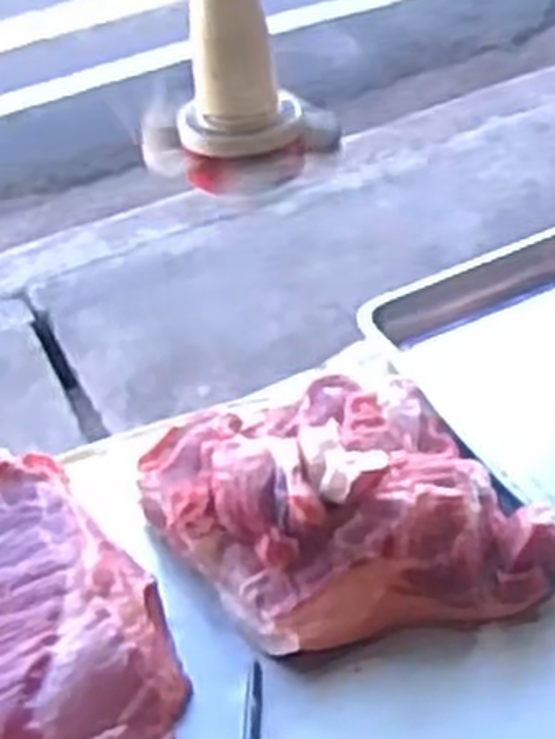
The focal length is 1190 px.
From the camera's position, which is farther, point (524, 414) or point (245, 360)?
point (245, 360)

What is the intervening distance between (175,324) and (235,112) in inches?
68.69

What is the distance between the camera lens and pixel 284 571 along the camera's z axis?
953mm

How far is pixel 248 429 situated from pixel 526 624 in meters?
0.30

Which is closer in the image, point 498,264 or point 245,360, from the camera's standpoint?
point 498,264

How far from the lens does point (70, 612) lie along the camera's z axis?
96.8 centimetres

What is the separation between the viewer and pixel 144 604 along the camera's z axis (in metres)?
0.97

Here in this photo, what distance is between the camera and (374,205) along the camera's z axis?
8.948 ft

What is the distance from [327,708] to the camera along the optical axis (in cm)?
92.2

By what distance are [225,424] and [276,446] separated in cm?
9.2

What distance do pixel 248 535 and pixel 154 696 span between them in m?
0.14

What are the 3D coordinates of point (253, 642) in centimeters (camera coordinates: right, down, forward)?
(-1.9, 22.3, 97.0)

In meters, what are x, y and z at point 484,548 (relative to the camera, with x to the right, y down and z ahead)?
(0.168, 0.145, 0.947)

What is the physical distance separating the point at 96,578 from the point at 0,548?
9.7cm

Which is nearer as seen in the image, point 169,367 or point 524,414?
point 524,414

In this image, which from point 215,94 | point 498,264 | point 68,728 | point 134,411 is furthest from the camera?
point 134,411

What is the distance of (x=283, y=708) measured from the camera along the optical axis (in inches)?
36.41

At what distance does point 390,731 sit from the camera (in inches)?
35.60

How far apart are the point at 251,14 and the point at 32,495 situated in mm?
510

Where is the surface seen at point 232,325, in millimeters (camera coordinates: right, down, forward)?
(-93, -91, 2493)

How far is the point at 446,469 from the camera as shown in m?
0.96

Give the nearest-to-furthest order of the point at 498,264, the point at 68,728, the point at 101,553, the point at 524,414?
the point at 68,728, the point at 101,553, the point at 498,264, the point at 524,414

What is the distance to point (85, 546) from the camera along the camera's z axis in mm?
1010
